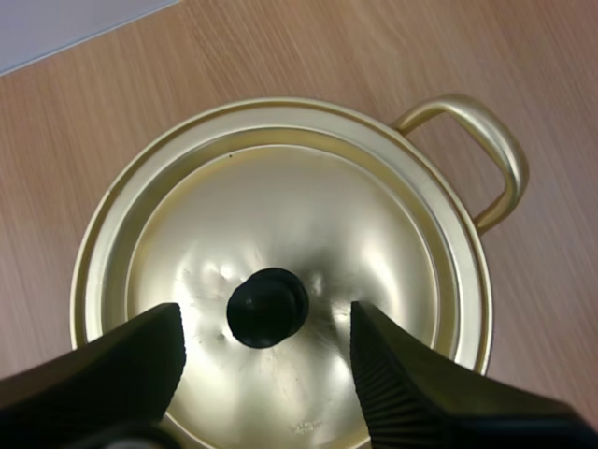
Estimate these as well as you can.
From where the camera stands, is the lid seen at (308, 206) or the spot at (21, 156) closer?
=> The lid seen at (308, 206).
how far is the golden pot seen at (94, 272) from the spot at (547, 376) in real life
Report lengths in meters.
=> About 0.237 m.
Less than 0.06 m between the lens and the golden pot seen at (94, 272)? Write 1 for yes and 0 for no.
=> 0
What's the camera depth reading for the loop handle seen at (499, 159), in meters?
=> About 0.119 m.
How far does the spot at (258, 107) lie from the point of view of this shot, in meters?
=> About 0.152 m.
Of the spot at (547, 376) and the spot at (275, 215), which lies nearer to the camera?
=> The spot at (275, 215).
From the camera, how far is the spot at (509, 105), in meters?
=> About 0.211 m.
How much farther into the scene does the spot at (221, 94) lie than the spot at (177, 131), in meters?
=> About 0.073 m.
